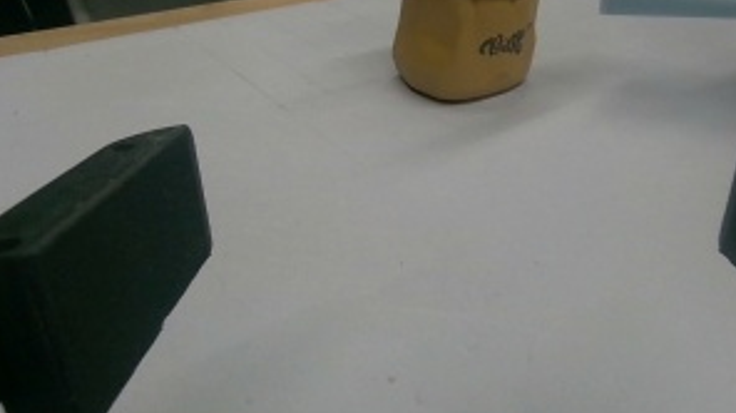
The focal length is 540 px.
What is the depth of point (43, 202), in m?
0.064
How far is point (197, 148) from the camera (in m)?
0.253
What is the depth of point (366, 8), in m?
0.440
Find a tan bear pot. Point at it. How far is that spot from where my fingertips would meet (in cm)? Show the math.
Where the fingertips would meet: pixel (462, 159), depth: about 10.8 cm
Tan bear pot: pixel (466, 41), depth: about 28.4 cm
Ahead = object depth - fingertip depth = 28.4 - 10.8 = 17.6 cm
Right of the fingertips: about 1.0 cm
Down from the fingertips: about -7.0 cm
Straight-line distance = sqrt(ahead^2 + right^2 + down^2) = sqrt(17.6^2 + 1.0^2 + (-7.0)^2) = 19.0 cm
